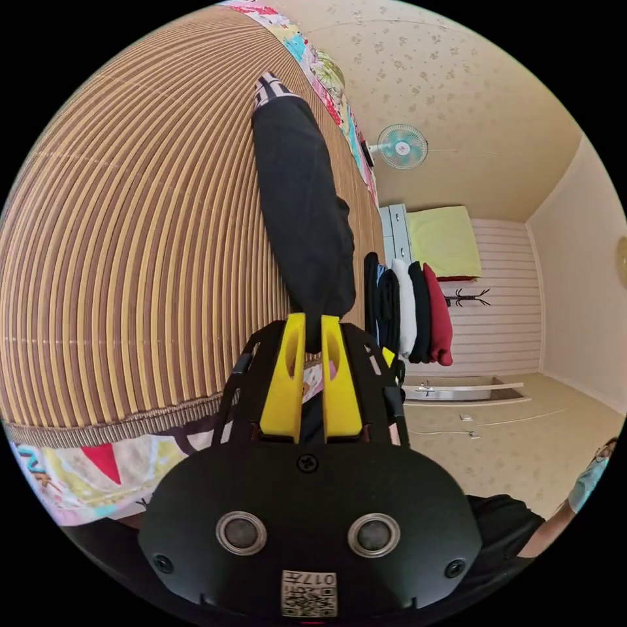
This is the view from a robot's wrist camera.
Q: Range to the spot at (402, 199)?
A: 2.07 m
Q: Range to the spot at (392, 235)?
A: 2.17 m
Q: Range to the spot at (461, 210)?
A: 1.86 m
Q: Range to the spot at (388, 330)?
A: 0.69 m
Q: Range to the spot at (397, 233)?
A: 2.14 m
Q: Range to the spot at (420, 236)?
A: 2.15 m
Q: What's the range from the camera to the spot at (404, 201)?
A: 2.10 m
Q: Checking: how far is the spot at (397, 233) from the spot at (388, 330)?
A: 2.02 m
